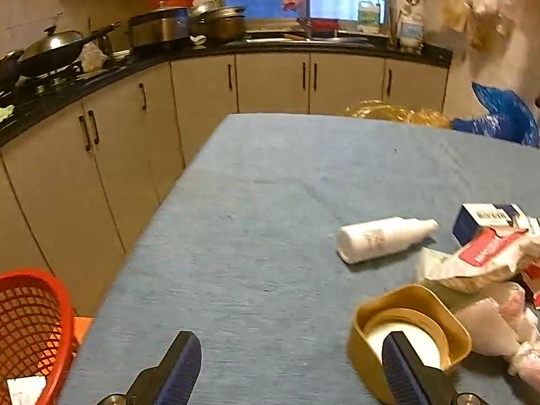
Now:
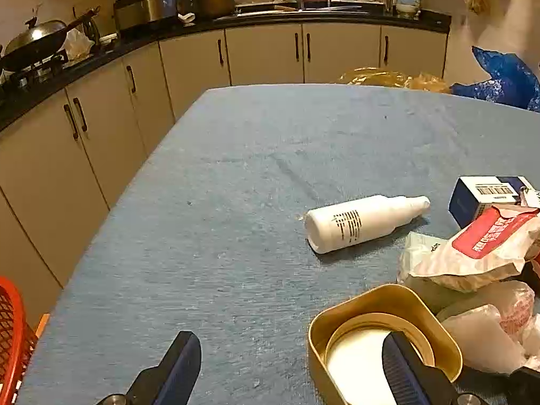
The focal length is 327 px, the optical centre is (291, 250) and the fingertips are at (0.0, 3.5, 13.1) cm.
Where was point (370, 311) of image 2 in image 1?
[395, 306]
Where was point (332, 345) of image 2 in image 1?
[367, 333]
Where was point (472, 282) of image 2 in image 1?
[476, 282]
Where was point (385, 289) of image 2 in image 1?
[408, 288]
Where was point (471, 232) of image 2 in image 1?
[473, 247]
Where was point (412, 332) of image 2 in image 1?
[428, 324]
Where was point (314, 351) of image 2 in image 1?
[358, 334]
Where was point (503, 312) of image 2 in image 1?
[501, 304]
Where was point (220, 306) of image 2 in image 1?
[268, 303]
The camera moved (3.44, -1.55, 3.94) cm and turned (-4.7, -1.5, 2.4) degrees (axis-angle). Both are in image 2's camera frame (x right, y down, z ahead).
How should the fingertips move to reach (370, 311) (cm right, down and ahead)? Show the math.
Match in image 1: (395, 306)
Lens distortion: small
Corrected for the turn = (395, 306) rotated by (4.7, 1.5, -2.4) degrees = (405, 275)
Shift in y = 275 - 311 = -36 px
Pixels from centre = 275 - 250 = 25 px
Depth = (focal length * move down - pixels from centre * move ahead) / shift = (327 * (-1.55) - 25 * 3.94) / (-36) = (-506.85 - 98.5) / (-36) = -605.35 / (-36) = 16.8 cm
Right of the camera ≈ 4.2 cm
Down from the camera ≈ 3.2 cm
Offset = (right, down, depth) - fingertips = (4.2, 3.2, 16.8) - (0.0, 3.5, 13.1) = (4.2, -0.3, 3.7) cm
Between the fingers? no
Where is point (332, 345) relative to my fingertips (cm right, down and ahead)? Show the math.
Match in image 1: (367, 333)
Lens distortion: small
Corrected for the turn = (367, 333) rotated by (4.7, 1.5, -2.4) degrees = (378, 302)
Shift in x = 378 - 332 = 46 px
Pixels from centre = 378 - 291 = 87 px
Depth = (focal length * move right - pixels from centre * move ahead) / shift = (327 * 3.44 - 87 * 3.94) / 46 = (1124.88 - 342.78) / 46 = 782.1 / 46 = 17.0 cm
Right of the camera ≈ 2.2 cm
Down from the camera ≈ 5.1 cm
Offset = (right, down, depth) - fingertips = (2.2, 5.1, 17.0) - (0.0, 3.5, 13.1) = (2.2, 1.6, 3.9) cm
Between the fingers? no
